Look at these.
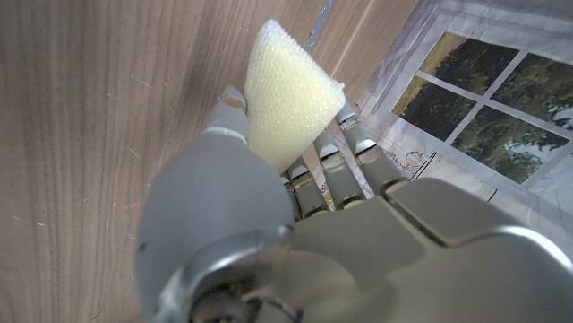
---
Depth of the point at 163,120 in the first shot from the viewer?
Looks like 203 mm.
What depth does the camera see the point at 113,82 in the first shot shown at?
159 mm.
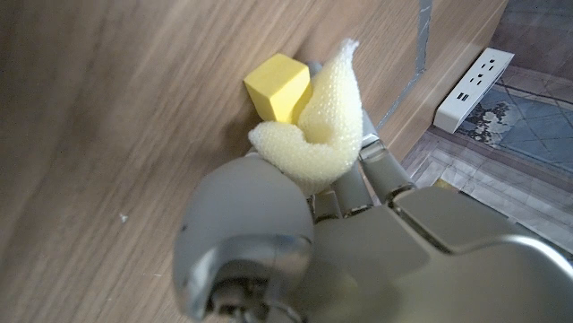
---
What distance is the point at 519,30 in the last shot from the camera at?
Around 346 mm.
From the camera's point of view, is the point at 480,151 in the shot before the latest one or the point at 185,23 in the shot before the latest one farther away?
I'd go with the point at 480,151 in the shot before the latest one.
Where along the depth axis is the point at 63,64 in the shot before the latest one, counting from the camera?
About 136 mm.
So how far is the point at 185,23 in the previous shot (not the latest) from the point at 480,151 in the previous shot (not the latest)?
The distance is about 488 mm.
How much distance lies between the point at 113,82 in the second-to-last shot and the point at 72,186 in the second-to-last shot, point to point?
That's roughly 100 mm.
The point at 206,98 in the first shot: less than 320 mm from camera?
Yes
